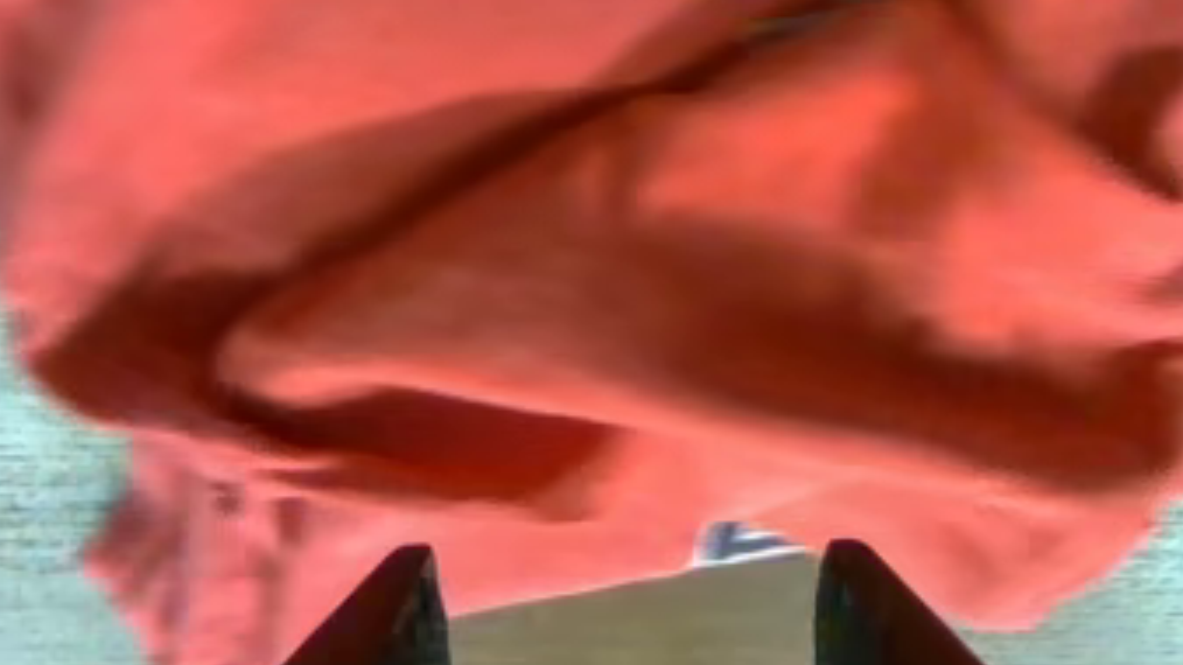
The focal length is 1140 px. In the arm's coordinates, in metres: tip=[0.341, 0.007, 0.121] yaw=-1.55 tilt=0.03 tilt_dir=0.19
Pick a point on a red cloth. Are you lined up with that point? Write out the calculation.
Red cloth: pixel (929, 145)
Where the gripper would land: (637, 190)
Error right in the image ≈ 0.043 m
Error up in the image ≈ 0.008 m
Image right, in the arm's axes = (cos(yaw), sin(yaw)) = (cos(-1.55), sin(-1.55)) = (0.021, -1.000)
Image up, in the arm's axes = (-sin(yaw), cos(yaw)) = (1.000, 0.021)
Move = error right · image right + error up · image up = 0.043 · (0.021, -1.000) + 0.008 · (1.000, 0.021) = (0.009, -0.043) m
Goal = tip + move = (0.341, 0.007) + (0.009, -0.043) = (0.350, -0.036) m
Length of the move = √(0.009² + (-0.043)²) = 0.044 m
Lined up (within 0.02 m)? 0.044 ≥ 0.02, so no
